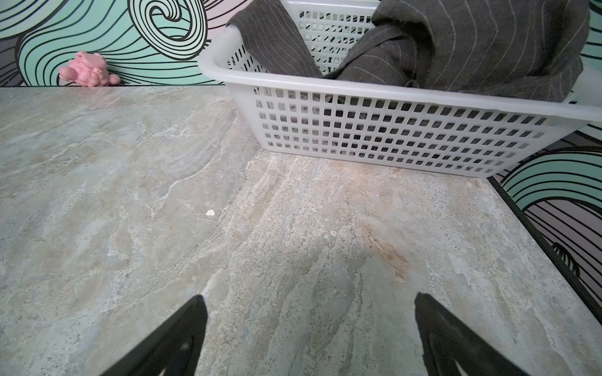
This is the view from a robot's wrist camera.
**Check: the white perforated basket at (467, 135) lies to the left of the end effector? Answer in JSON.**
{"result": false}

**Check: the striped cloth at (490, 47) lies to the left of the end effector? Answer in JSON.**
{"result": false}

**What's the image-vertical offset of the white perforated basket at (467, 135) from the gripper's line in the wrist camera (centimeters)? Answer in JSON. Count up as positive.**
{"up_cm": 4.0}

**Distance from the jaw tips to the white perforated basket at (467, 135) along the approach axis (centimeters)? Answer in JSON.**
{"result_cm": 12.5}

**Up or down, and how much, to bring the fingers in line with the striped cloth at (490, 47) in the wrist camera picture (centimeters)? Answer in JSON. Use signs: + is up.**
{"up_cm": 10.3}

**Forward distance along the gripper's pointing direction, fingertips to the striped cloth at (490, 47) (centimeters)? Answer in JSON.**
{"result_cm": 12.8}

